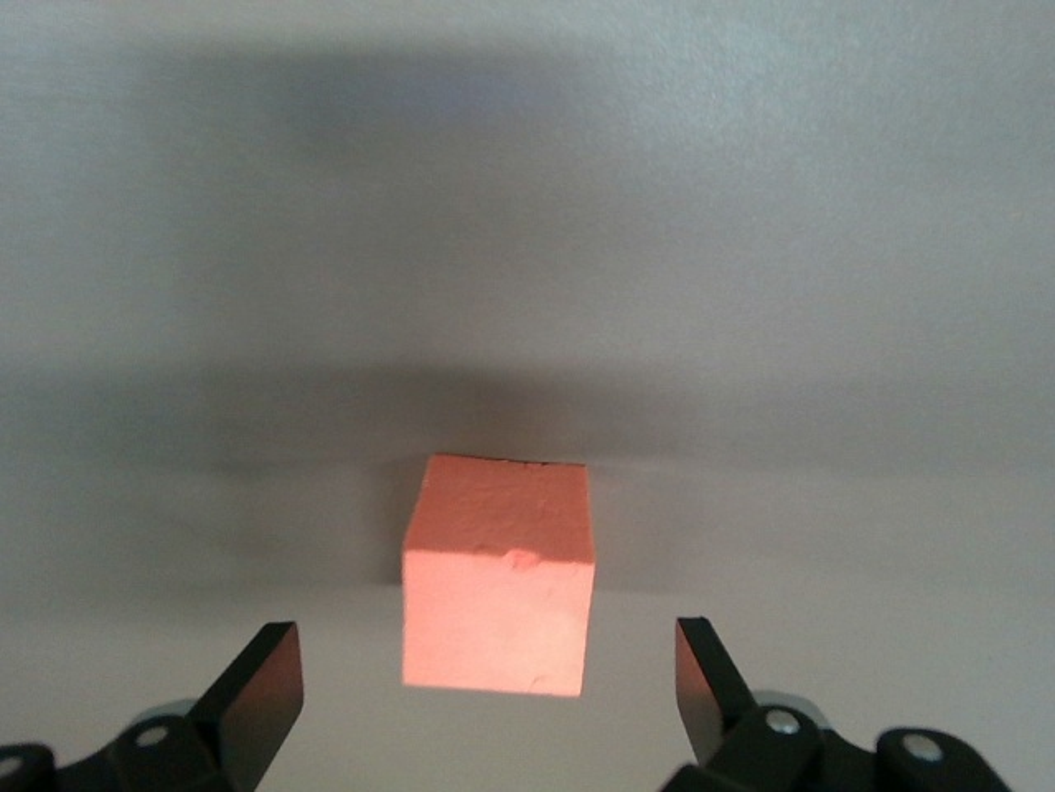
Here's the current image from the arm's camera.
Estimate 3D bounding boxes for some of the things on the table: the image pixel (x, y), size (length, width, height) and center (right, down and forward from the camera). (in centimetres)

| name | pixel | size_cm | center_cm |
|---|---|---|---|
| orange cube | [498, 558] | [6.0, 5.8, 5.7] | [-1.0, 6.2, 23.2] |

